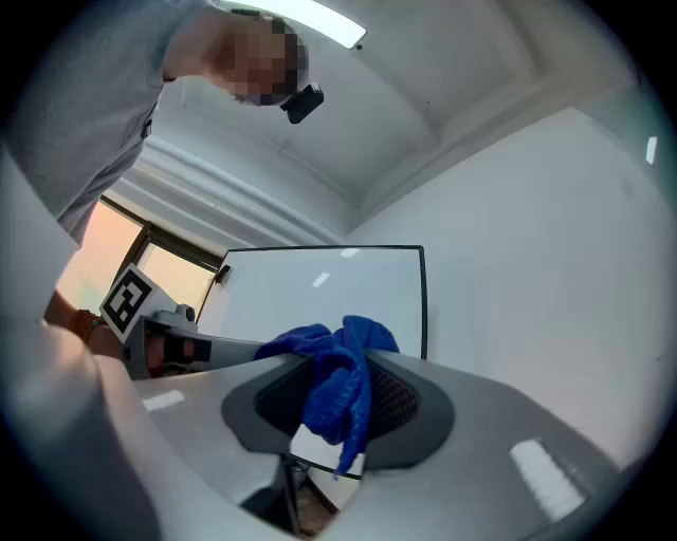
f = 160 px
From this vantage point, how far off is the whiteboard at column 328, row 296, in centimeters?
~67.1cm
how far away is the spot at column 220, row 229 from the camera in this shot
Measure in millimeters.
~1188mm
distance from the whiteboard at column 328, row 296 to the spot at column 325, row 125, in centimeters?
~193.2cm
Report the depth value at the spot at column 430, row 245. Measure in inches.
~36.6in
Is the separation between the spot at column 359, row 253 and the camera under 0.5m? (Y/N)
N
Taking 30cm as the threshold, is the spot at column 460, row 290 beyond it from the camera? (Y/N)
Y
